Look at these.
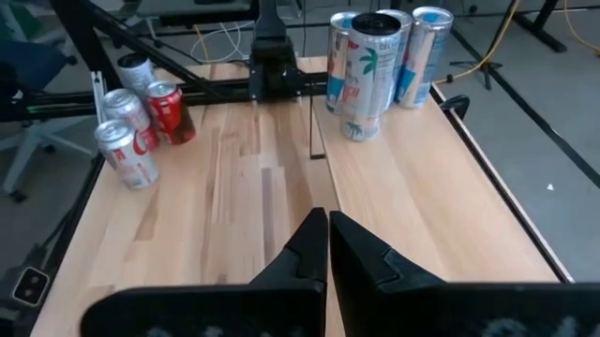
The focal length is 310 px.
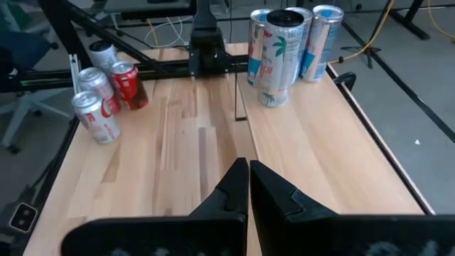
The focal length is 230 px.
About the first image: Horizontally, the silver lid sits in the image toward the left.
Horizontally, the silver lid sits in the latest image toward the left.
